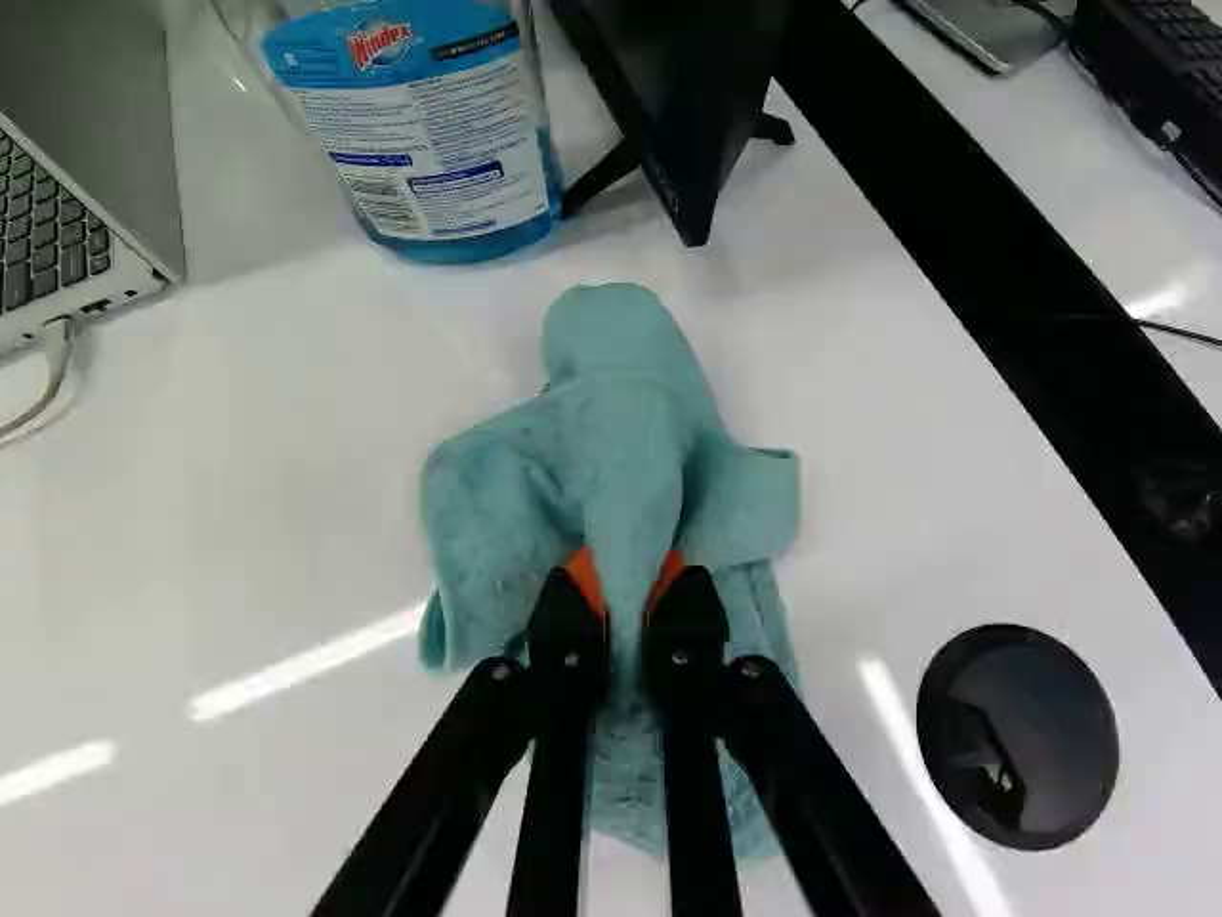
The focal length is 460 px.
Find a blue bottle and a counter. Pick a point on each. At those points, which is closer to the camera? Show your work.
Blue bottle: at (447, 176), depth: about 20.6 cm
Counter: at (249, 461), depth: about 22.8 cm
Comparison: 20.6 < 22.8
Closer to the camera: blue bottle
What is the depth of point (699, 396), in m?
0.183
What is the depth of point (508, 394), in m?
0.238
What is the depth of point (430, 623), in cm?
19.6
